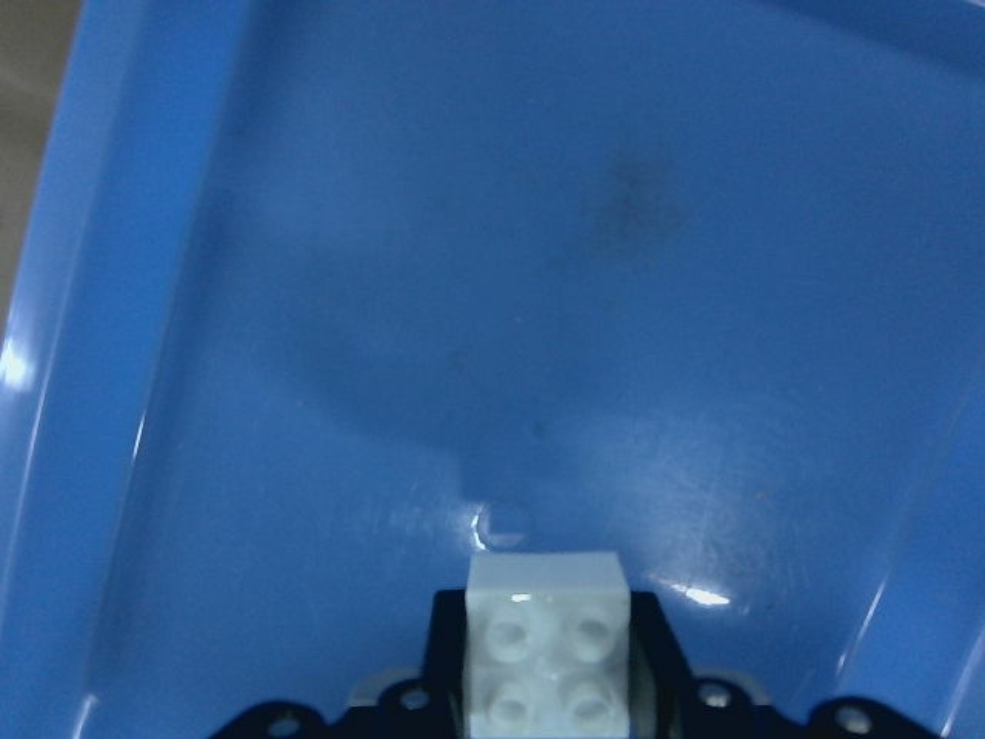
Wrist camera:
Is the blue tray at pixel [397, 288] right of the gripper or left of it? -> Left.
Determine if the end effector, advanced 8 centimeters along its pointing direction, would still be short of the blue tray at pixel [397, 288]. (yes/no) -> No.
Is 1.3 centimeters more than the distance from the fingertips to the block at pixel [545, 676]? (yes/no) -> No.
